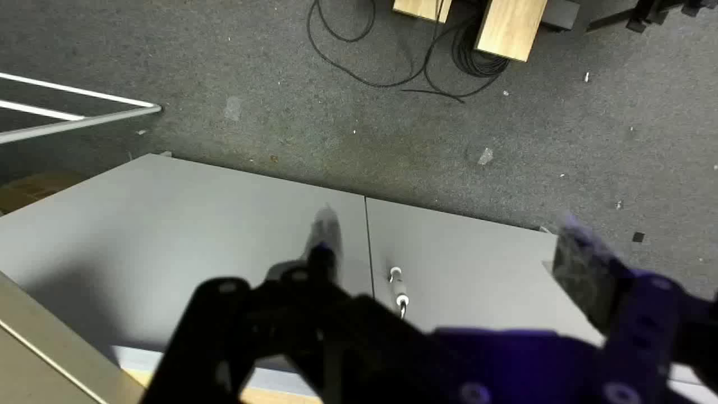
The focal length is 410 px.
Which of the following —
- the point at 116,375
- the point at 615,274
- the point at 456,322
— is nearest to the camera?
the point at 615,274

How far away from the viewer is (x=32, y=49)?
1148 mm

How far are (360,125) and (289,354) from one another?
3.725ft

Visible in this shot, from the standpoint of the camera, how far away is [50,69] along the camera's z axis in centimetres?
116.2

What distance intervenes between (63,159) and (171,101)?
380 mm

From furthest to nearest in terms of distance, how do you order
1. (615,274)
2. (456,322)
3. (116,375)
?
(456,322), (116,375), (615,274)

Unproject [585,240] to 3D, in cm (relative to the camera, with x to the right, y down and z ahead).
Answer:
(7.7, 1.3, 14.3)

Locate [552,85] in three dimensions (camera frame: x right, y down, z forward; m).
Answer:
(0.562, -0.344, 1.215)

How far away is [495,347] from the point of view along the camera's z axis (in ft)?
0.301

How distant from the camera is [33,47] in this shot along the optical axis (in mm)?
1147

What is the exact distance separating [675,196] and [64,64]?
189.4 centimetres

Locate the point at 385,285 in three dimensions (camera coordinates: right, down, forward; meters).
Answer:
(0.037, 0.131, 0.647)

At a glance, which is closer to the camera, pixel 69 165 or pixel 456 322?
pixel 456 322

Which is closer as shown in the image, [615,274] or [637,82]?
[615,274]

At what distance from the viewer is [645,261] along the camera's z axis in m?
1.391

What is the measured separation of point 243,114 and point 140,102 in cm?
29.2

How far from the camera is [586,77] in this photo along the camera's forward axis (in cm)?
121.2

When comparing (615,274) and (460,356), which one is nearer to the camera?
(460,356)

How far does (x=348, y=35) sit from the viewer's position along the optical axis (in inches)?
45.51

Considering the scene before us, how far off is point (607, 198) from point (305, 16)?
1.084m

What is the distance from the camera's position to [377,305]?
97mm

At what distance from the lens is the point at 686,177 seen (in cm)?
131.3

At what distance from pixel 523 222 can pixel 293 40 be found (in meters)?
0.895
